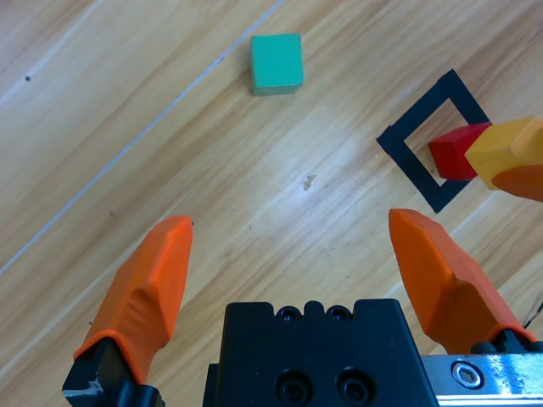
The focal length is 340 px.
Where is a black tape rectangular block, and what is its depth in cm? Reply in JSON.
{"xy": [406, 153], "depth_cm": 33.2}
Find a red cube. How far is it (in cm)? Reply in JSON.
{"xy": [454, 154], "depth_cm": 30.0}
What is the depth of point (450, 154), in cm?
30.8
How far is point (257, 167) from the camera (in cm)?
31.8
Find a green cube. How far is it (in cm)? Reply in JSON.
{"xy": [277, 63], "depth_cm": 26.7}
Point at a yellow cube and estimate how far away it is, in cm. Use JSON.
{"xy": [507, 148], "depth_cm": 23.8}
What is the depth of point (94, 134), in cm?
29.7
